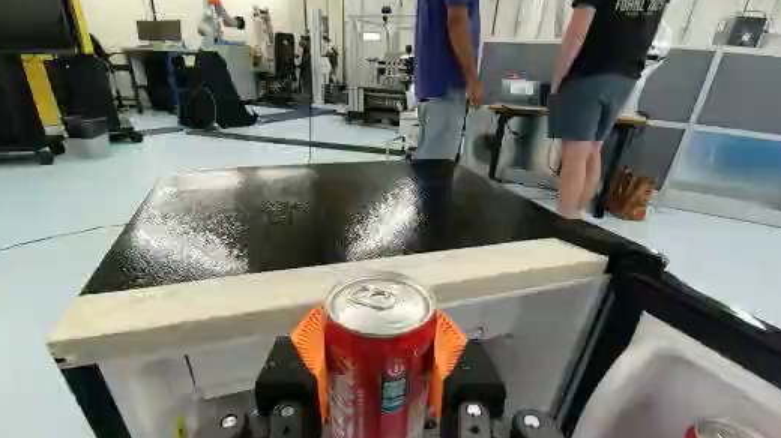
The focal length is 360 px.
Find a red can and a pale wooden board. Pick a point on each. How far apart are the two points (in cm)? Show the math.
Red can: at (397, 362), depth ~ 15.8 cm
Pale wooden board: at (137, 323), depth ~ 22.6 cm
Offset across the image ~ 16.1 cm
Depth offset = 22.6 - 15.8 = 6.8 cm
Straight-line distance = sqrt(offset across the image**2 + depth offset**2) = sqrt(16.1**2 + 6.8**2) = 17.5 cm
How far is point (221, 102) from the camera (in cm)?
505.9
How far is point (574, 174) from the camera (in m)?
2.091
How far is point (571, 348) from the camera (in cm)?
39.8
